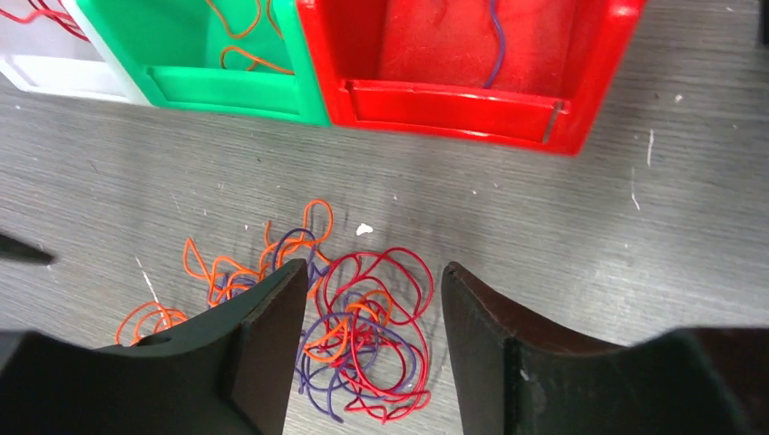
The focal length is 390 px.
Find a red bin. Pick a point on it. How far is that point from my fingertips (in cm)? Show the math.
Where the fingertips would meet: at (371, 270), depth ≈ 14.9 cm
Red bin: at (404, 53), depth ≈ 21.8 cm
Forward = object depth - fingertip depth = 21.8 - 14.9 = 6.9 cm
Right of the fingertips ≈ 1.7 cm
Down from the fingertips ≈ -11.2 cm
Straight-line distance = sqrt(forward^2 + right^2 + down^2) = sqrt(6.9^2 + 1.7^2 + (-11.2)^2) = 13.3 cm
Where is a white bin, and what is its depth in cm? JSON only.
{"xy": [52, 63], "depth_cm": 24.5}
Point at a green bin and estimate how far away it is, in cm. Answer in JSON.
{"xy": [167, 38], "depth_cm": 22.8}
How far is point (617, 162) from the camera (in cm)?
19.3
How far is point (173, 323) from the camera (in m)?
0.29
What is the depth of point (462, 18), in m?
0.21
